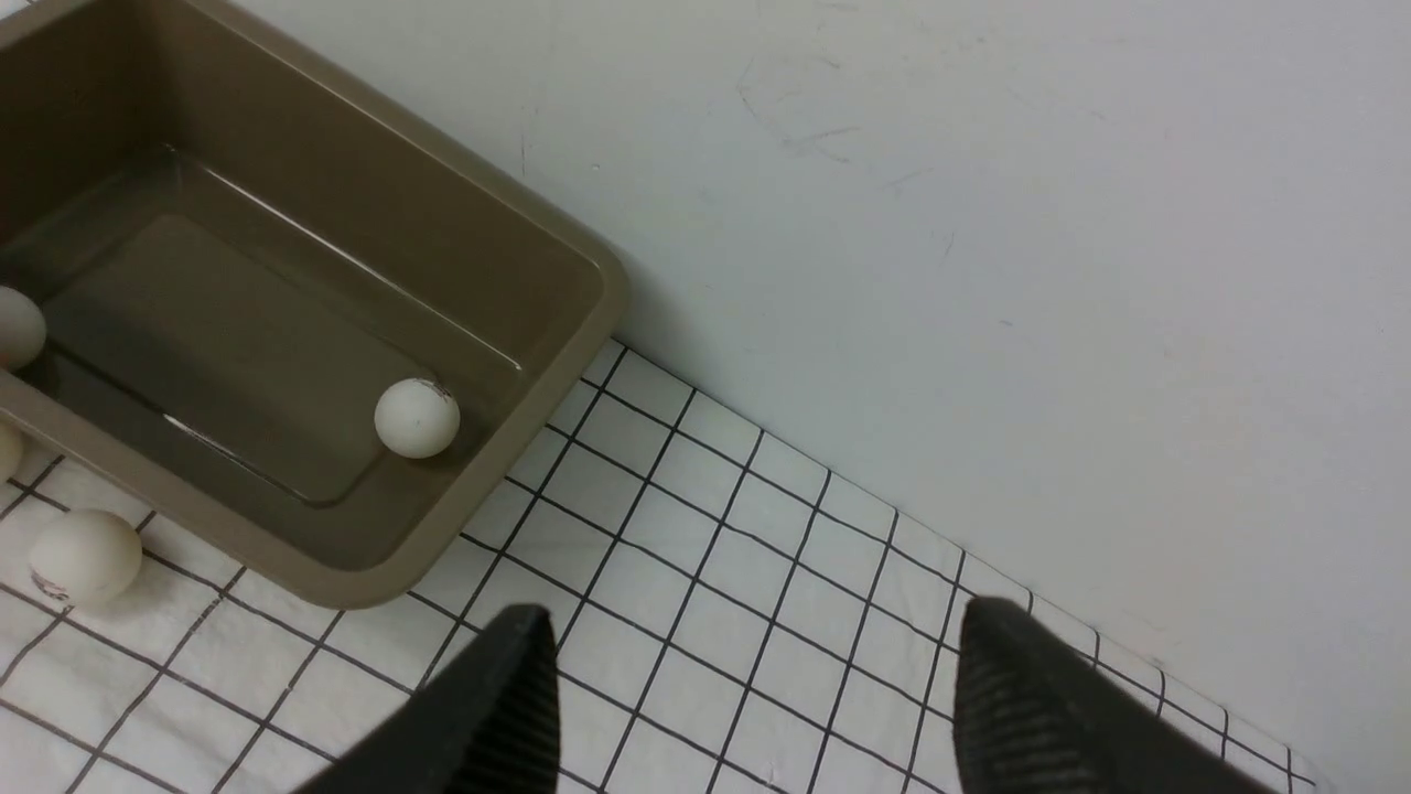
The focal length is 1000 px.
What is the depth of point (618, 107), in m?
0.477
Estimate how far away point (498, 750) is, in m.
0.093
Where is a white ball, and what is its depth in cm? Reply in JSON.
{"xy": [419, 411], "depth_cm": 48.4}
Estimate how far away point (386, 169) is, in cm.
52.1
